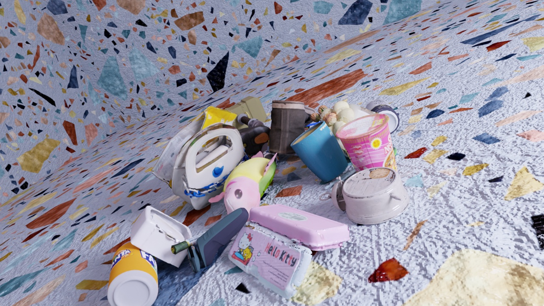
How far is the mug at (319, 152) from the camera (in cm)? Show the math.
Opposite edges: (304, 131), (337, 176)
Real size parallel to the image plane ~ 11.7 cm
Size in pixels = sqrt((337 - 304)**2 + (176 - 131)**2) = 56 px
Focal length ~ 390 px
Distance from the camera = focal length * real size / size in pixels = 390 * 11.7 / 56 = 81.5 cm
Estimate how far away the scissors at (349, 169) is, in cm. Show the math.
Opposite edges: (335, 178), (396, 153)
Real size parallel to the image plane ~ 13.1 cm
Size in pixels = sqrt((396 - 335)**2 + (178 - 153)**2) = 66 px
Distance from the camera = focal length * real size / size in pixels = 390 * 13.1 / 66 = 77.4 cm
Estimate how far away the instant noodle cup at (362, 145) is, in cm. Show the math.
Opposite edges: (335, 135), (390, 135)
Real size parallel to the image plane ~ 10.1 cm
Size in pixels = 390 - 335 = 55 px
Distance from the camera = focal length * real size / size in pixels = 390 * 10.1 / 55 = 71.6 cm
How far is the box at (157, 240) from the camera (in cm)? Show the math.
Opposite edges: (133, 223), (187, 253)
Real size parallel to the image plane ~ 11.8 cm
Size in pixels = sqrt((187 - 133)**2 + (253 - 223)**2) = 62 px
Distance from the camera = focal length * real size / size in pixels = 390 * 11.8 / 62 = 74.2 cm
